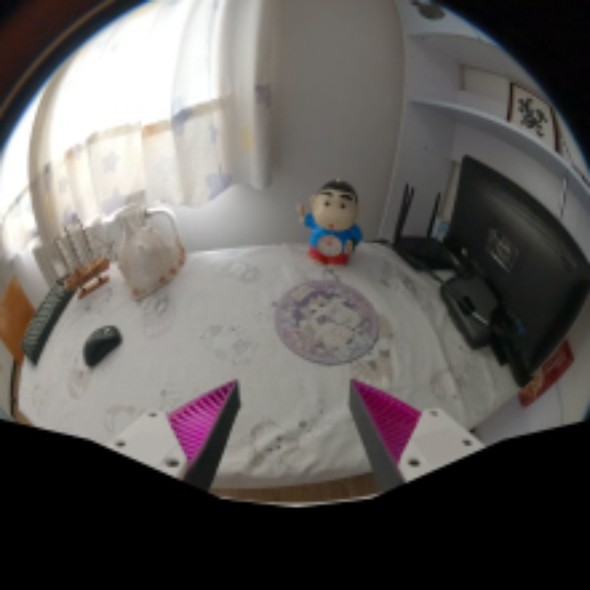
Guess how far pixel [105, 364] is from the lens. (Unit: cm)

Roughly 35.6 cm from the viewpoint.

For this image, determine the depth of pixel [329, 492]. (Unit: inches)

27.7 in.

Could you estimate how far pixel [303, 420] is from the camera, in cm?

It's roughly 33.9 cm from the lens.

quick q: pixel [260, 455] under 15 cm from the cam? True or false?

False

